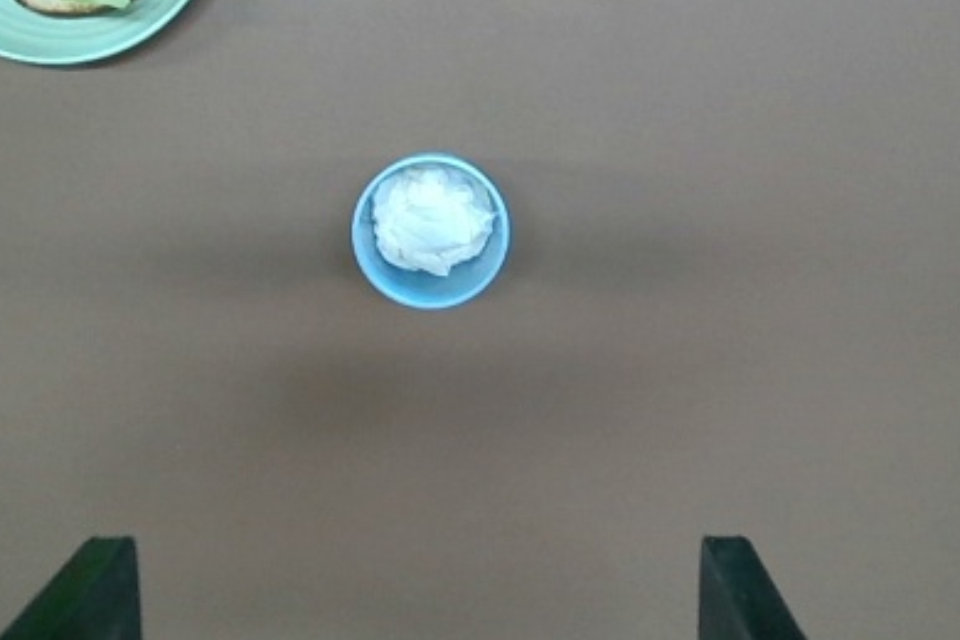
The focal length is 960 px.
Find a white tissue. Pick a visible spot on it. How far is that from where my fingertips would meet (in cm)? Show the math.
Where the fingertips would meet: pixel (423, 558), depth ≈ 16.4 cm
White tissue: pixel (434, 212), depth ≈ 51.5 cm
Ahead = object depth − fingertip depth = 51.5 − 16.4 = 35.1 cm
Right of the fingertips ≈ -1.6 cm
Down from the fingertips ≈ -5.4 cm
Total distance = √(ahead² + right² + down²) = √(35.1² + (-1.6)² + (-5.4)²) = 35.5 cm
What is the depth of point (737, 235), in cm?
59.4
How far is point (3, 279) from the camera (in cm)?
58.0
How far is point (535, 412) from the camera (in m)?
0.606
